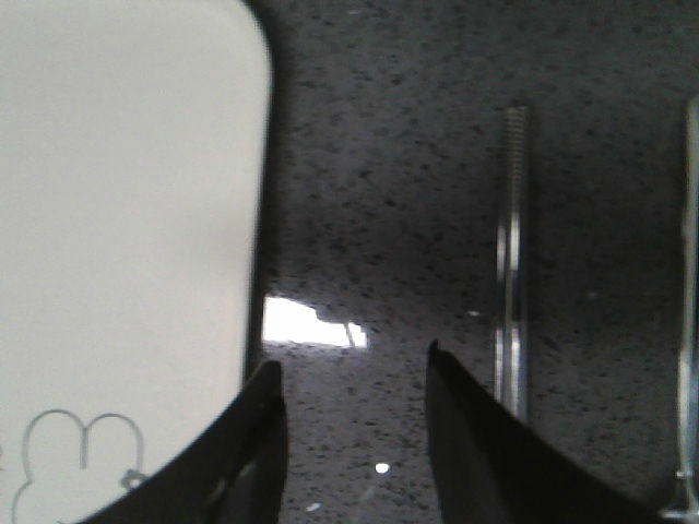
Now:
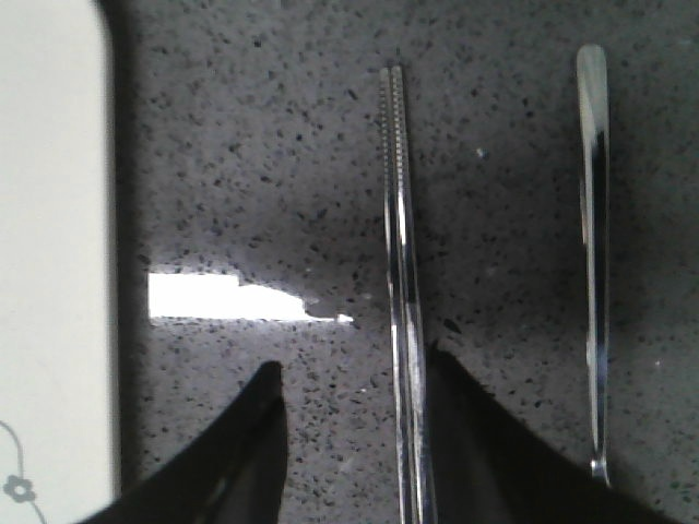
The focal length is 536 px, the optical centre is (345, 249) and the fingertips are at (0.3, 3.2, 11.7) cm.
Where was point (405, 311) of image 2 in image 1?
[510, 329]
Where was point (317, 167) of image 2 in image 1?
[438, 194]
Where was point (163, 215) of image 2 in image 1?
[294, 233]
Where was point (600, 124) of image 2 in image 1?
out of view
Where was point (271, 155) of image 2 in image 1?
[397, 182]
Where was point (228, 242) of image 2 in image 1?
[350, 259]
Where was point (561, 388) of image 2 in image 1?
[650, 405]
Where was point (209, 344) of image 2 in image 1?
[324, 352]
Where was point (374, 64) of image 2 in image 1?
[500, 104]
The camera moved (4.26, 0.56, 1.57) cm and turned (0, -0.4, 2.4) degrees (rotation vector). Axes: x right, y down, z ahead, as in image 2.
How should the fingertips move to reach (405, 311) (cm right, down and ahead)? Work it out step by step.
Same point in image 1: (510, 329)
Lens distortion: small
Without the rotation = (510, 329) rotated by (0, 0.4, -2.4) degrees = (517, 322)
Disparity in x = 517 - 405 = 112 px
Pixels from centre = 517 - 345 = 172 px
Depth = (focal length · move right - pixels from centre · move ahead) / disparity = (536 · 4.26 - 172 · 1.57) / 112 = (2283.36 - 270.04) / 112 = 2013.32 / 112 = 18.0 cm
Right of the camera = (x - centre x) · depth / focal length = (405 - 345) · 18.0 / 536 = 2.0 cm
Down from the camera = (y - centre y) · depth / focal length = (311 - 249) · 18.0 / 536 = 2.1 cm
From the fingertips = (right, down, depth) - fingertips = (2.0, 2.1, 18.0) - (0.3, 3.2, 11.7) = (1.7, -1.1, 6.3) cm
If I closed now, would that point be between the fingertips? no
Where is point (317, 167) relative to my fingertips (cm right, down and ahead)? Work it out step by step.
Same point in image 1: (438, 194)
Lens distortion: small
Without the rotation = (438, 194) rotated by (0, 0.4, -2.4) degrees = (439, 190)
Disparity in x = 439 - 317 = 122 px
Pixels from centre = 439 - 345 = 94 px
Depth = (focal length · move right - pixels from centre · move ahead) / disparity = (536 · 4.26 - 94 · 1.57) / 122 = (2283.36 - 147.58) / 122 = 2135.78 / 122 = 17.5 cm
Right of the camera = (x - centre x) · depth / focal length = (317 - 345) · 17.5 / 536 = -0.9 cm
Down from the camera = (y - centre y) · depth / focal length = (167 - 249) · 17.5 / 536 = -2.7 cm
From the fingertips = (right, down, depth) - fingertips = (-0.9, -2.7, 17.5) - (0.3, 3.2, 11.7) = (-1.2, -5.9, 5.8) cm
If I closed now, would that point be between the fingertips? no
